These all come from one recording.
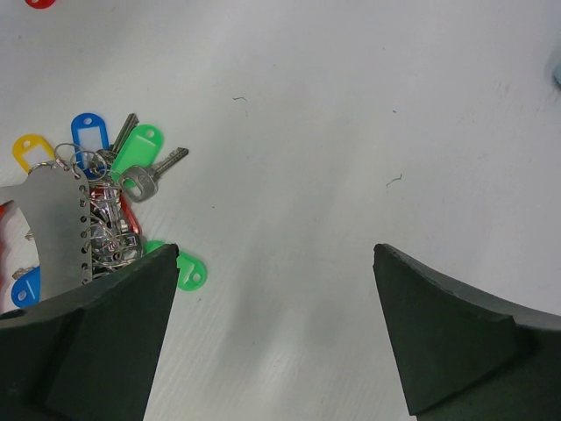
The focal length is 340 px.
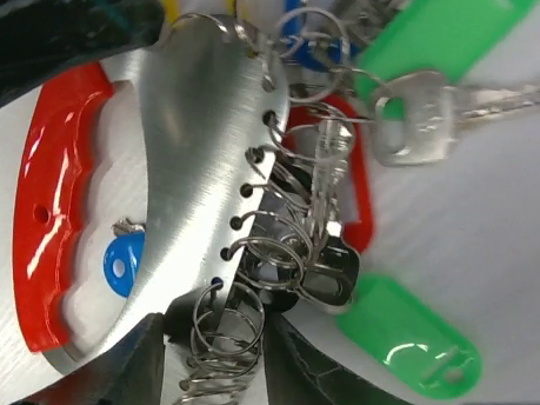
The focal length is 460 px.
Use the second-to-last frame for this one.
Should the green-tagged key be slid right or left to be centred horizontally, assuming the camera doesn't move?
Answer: right
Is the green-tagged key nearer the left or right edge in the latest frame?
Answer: right
